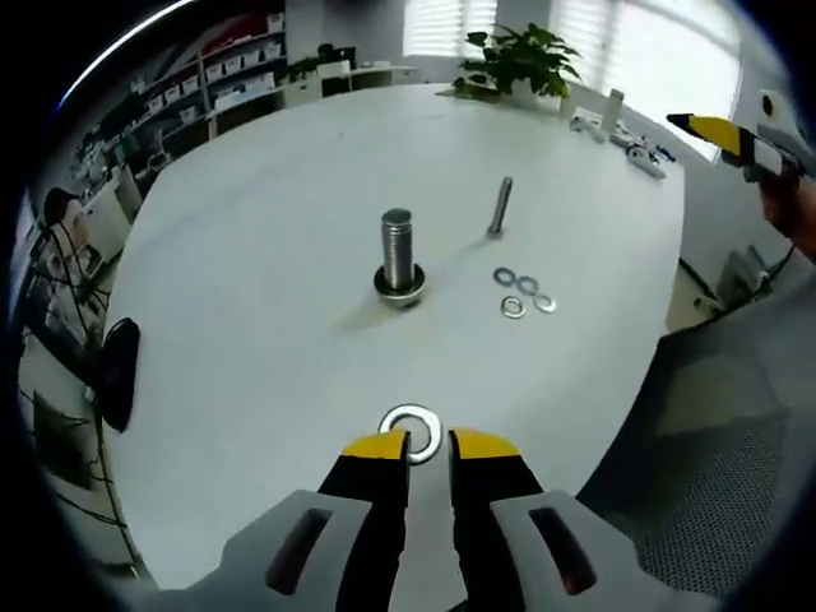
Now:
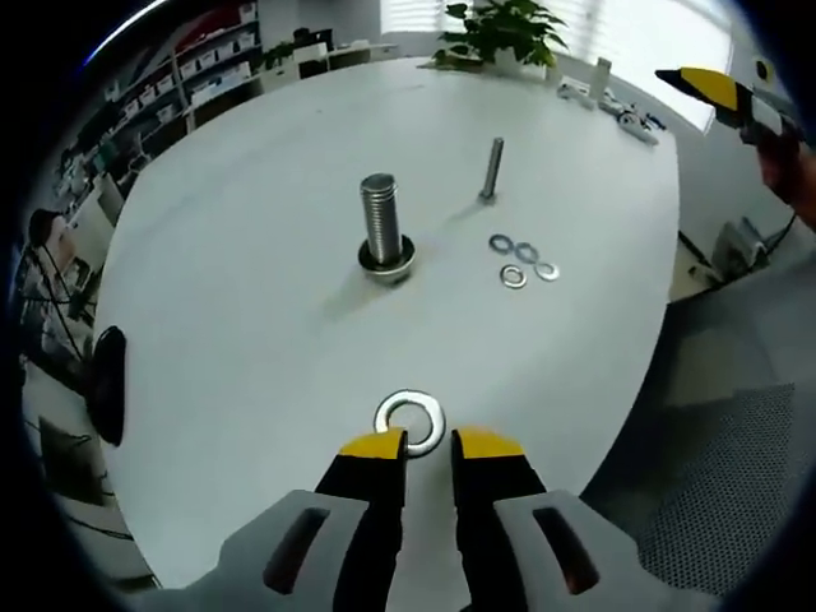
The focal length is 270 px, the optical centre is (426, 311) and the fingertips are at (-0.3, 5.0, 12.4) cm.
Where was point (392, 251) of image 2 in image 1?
[404, 279]
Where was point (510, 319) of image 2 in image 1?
[509, 346]
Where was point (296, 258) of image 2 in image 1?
[314, 276]
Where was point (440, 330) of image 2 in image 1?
[444, 353]
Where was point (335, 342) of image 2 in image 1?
[347, 357]
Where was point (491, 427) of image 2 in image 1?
[488, 431]
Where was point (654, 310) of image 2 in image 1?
[646, 345]
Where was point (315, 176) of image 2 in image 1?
[334, 198]
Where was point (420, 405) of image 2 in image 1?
[420, 418]
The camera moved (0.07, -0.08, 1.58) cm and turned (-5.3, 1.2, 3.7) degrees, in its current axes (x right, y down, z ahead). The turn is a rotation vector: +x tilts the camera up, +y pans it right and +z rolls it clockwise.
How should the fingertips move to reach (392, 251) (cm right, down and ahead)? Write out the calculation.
Match in image 1: (404, 279)
Lens distortion: small
Without the rotation = (404, 279) rotated by (5.3, -1.2, -3.7) degrees = (395, 255)
Shift in y = 255 - 251 = 4 px, too small to triangulate
Depth ~ 15.6 cm
Right of the camera = (x - centre x) * depth / focal length = (392 - 426) * 15.6 / 270 = -2.0 cm
Down from the camera = (y - centre y) * depth / focal length = (251 - 311) * 15.6 / 270 = -3.5 cm
Offset = (right, down, depth) - fingertips = (-2.0, -3.5, 15.6) - (-0.3, 5.0, 12.4) = (-1.7, -8.5, 3.2) cm
Between the fingers? no
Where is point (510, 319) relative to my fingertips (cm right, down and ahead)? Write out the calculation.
Match in image 1: (509, 346)
Lens distortion: small
Without the rotation = (509, 346) rotated by (5.3, -1.2, -3.7) degrees = (504, 316)
Shift in x = 504 - 510 = -6 px, too small to triangulate
Depth ~ 16.3 cm
Right of the camera ~ 5.3 cm
Down from the camera ~ 0.5 cm
Offset = (right, down, depth) - fingertips = (5.3, 0.5, 16.3) - (-0.3, 5.0, 12.4) = (5.6, -4.5, 3.9) cm
Between the fingers? no
